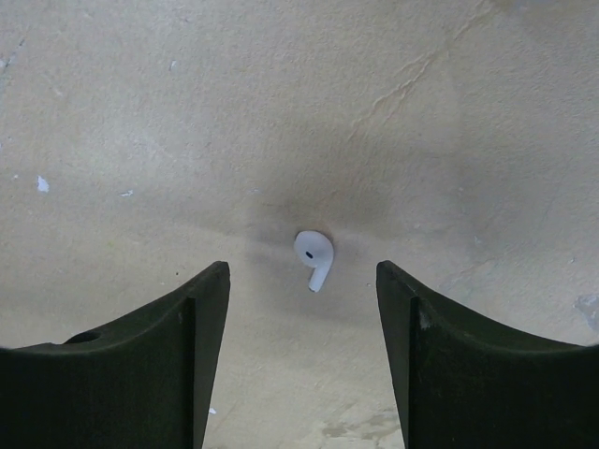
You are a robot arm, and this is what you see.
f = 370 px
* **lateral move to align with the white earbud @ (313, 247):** right: 4 millimeters
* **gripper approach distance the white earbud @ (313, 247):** 15 millimeters
